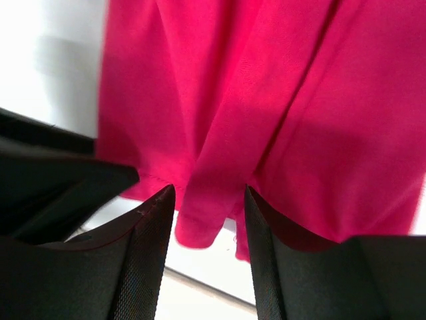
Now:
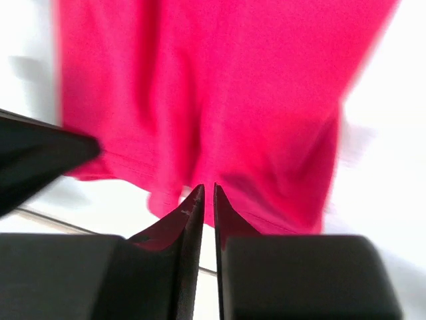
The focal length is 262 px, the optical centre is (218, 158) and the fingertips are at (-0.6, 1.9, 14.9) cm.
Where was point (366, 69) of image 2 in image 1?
out of view
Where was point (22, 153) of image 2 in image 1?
[65, 186]
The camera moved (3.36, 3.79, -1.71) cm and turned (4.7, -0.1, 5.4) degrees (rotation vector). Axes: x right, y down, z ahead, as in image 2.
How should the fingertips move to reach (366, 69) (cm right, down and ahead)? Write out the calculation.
Same point in image 1: out of view, so can't triangulate
Depth by eye ~ 13.3 cm
Right of the camera = (x - centre x) * depth / focal length = (366 - 218) * 13.3 / 262 = 7.5 cm
Down from the camera = (y - centre y) * depth / focal length = (69 - 158) * 13.3 / 262 = -4.5 cm
From the fingertips = (right, down, depth) - fingertips = (7.5, -4.5, 13.3) - (-0.6, 1.9, 14.9) = (8.1, -6.4, -1.6) cm
If I closed now, would that point be between the fingertips? no
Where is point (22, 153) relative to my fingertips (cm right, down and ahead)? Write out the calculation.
Same point in image 1: (65, 186)
Lens distortion: small
Corrected for the turn = (65, 186) rotated by (-4.7, 0.1, -5.4) degrees = (68, 222)
Parallax in y = 222 - 153 = 69 px
Pixels from centre = 222 - 158 = 64 px
Depth = (focal length * move down - pixels from centre * move ahead) / parallax = (262 * 3.79 - 64 * (-1.71)) / 69 = (992.98 - (-109.44)) / 69 = 1102.42 / 69 = 16.0 cm
Right of the camera ~ -12.2 cm
Down from the camera ~ -0.3 cm
From the fingertips = (right, down, depth) - fingertips = (-12.2, -0.3, 16.0) - (-0.6, 1.9, 14.9) = (-11.6, -2.2, 1.1) cm
If I closed now, would that point be between the fingertips? no
